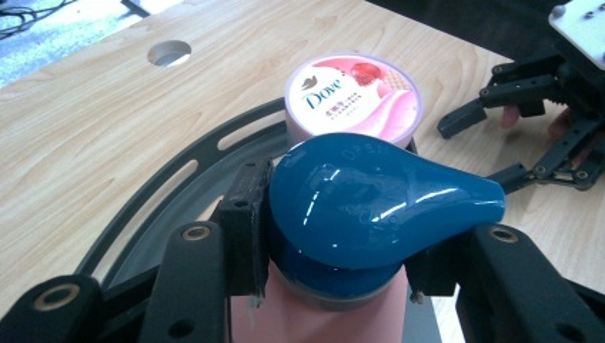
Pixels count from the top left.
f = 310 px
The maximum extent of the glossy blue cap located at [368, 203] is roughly 4.7 cm.
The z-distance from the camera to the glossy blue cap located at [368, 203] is 7.4 cm.
